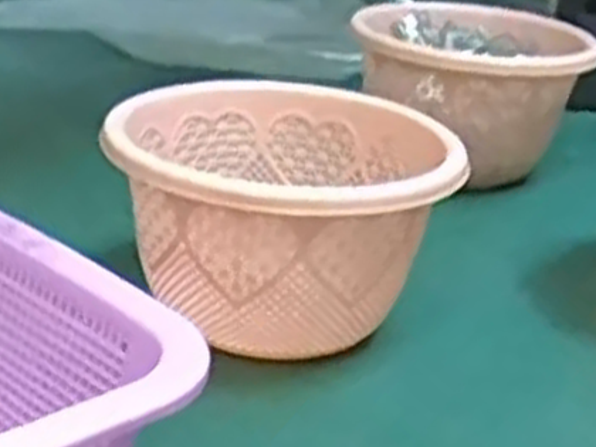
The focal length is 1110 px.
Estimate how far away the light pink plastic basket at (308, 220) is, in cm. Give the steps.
Edges: (105, 158), (468, 158)
True size ≈ 15.8 cm
Apparent size = 468 − 105 = 363 px
Distance from the camera = focal length × true size ÷ apparent size = 1110 × 15.8 ÷ 363 = 48.3 cm
